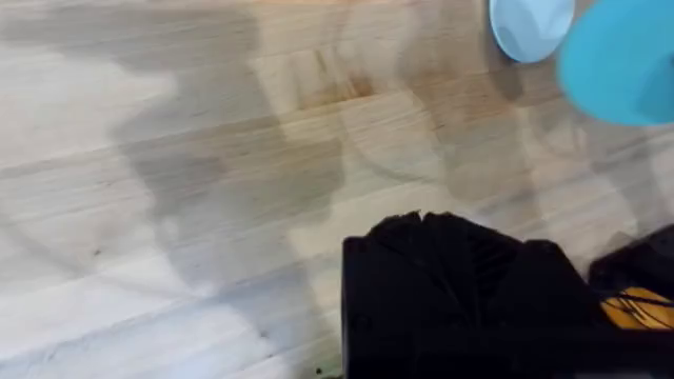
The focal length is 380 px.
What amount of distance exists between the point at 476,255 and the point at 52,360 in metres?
0.329

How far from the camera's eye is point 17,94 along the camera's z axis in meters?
0.247

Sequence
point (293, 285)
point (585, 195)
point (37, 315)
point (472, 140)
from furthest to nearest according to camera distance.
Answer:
point (585, 195)
point (472, 140)
point (293, 285)
point (37, 315)

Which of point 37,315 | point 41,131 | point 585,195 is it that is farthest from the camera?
point 585,195

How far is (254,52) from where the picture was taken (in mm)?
297

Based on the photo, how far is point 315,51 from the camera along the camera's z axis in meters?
0.315

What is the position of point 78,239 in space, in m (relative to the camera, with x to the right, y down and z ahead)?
(-0.189, 0.034, 0.283)

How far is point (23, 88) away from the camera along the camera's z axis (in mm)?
247

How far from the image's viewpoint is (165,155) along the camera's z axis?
0.291 meters

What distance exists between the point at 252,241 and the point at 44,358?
0.179 m

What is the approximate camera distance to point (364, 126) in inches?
13.84

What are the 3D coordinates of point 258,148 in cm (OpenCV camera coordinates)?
(-6.2, -3.7, 31.8)

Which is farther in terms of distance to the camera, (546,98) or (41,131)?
(546,98)

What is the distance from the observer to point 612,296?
541 mm

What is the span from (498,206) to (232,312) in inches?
12.37

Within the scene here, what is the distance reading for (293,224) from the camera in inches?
13.73

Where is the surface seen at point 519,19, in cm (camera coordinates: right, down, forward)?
(18.6, -17.4, 38.3)

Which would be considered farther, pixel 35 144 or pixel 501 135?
pixel 501 135

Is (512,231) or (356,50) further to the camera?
(512,231)

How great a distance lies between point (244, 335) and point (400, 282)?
26.1 cm

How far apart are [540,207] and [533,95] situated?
0.141 meters

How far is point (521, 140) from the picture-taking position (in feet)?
1.423

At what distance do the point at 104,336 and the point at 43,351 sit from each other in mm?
41
